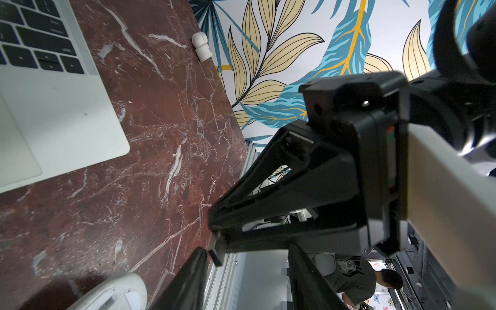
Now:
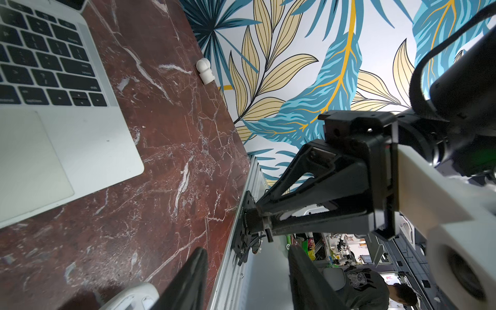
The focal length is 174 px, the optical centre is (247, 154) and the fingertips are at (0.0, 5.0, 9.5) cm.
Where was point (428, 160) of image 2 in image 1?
[455, 146]
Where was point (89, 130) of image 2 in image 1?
[61, 100]
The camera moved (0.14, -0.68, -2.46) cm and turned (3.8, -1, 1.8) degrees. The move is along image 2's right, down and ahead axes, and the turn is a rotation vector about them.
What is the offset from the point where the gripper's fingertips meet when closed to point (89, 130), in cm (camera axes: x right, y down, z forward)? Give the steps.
Match in image 1: (61, 100)
Lens distortion: small
Corrected for the turn = (61, 100) rotated by (-3.8, 1, -1.8) degrees = (69, 119)
Shift in x = 69 - 89 = -20 px
Pixels from centre = 69 - 247 = -178 px
Depth = (focal length · move right - pixels from centre · move ahead) / shift = (174 · 0.14 - (-178) · (-2.46)) / (-20) = (24.36 - 437.88) / (-20) = -413.52 / (-20) = 20.7 cm
Right of the camera ≈ -18.9 cm
Down from the camera ≈ -2.6 cm
From the fingertips = (right, down, depth) - fingertips = (-18.9, -2.6, 20.7) - (0.0, 5.0, 9.5) = (-18.9, -7.6, 11.2) cm
Would closing now pinch that exact spot? no
